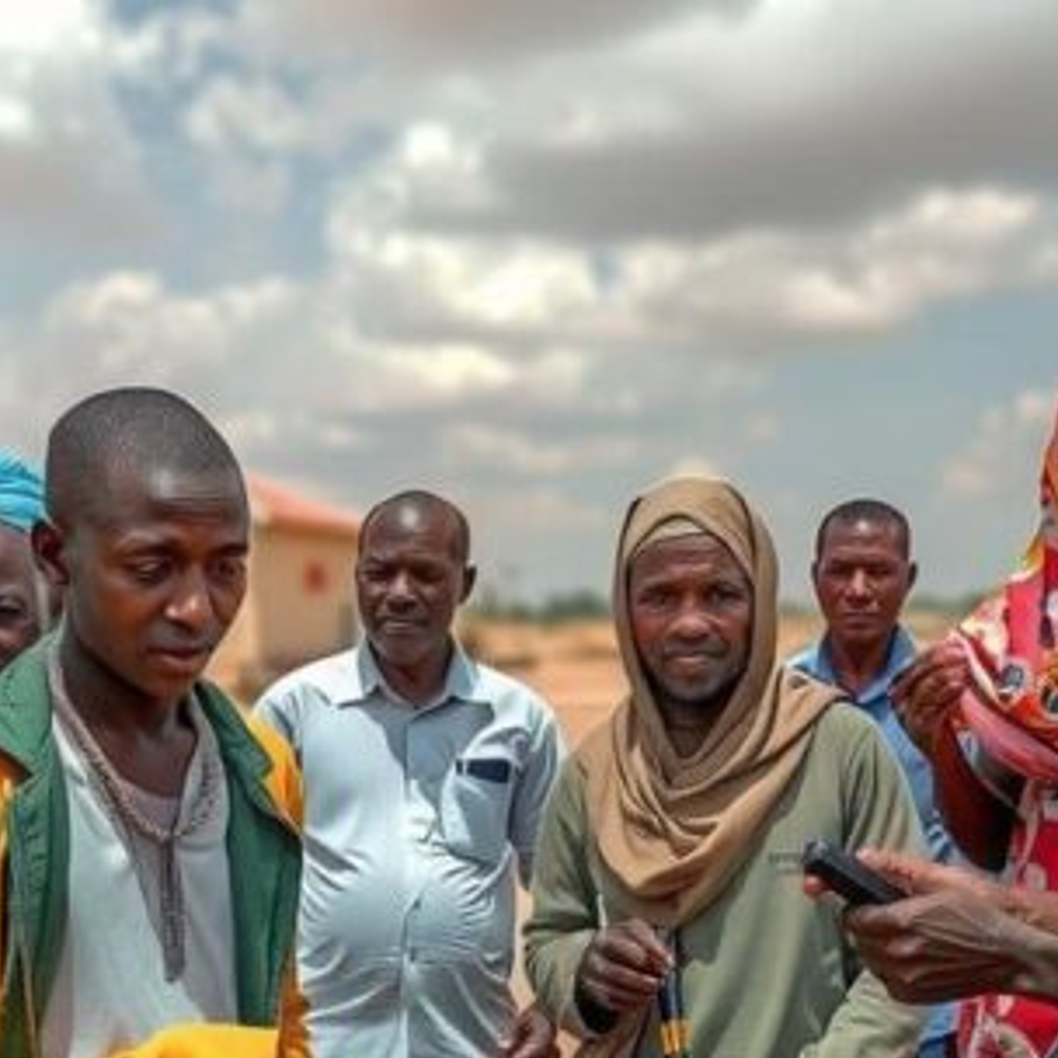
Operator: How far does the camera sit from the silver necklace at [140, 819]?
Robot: roughly 2.17 meters
